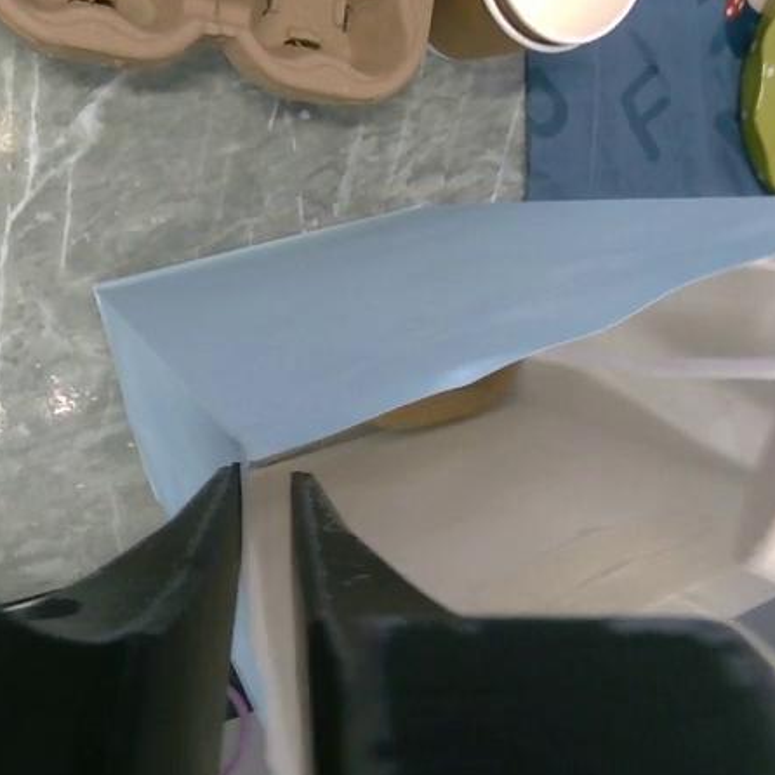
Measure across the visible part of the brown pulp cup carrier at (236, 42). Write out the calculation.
Actual size ≈ 19.0 cm
Edge pixels: (30, 42), (426, 42)
Size in the image = 426 - 30 = 396 px
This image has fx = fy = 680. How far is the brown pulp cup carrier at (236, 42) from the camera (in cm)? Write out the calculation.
Distance from the camera = focal length * actual size / size in the image = 680 * 19.0 / 396 = 32.6 cm
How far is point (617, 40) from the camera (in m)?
0.441
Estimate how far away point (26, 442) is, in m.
0.388
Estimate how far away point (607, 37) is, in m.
0.438
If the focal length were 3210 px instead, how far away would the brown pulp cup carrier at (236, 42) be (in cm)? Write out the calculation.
Distance from the camera = focal length * actual size / size in the image = 3210 * 19.0 / 396 = 154.0 cm
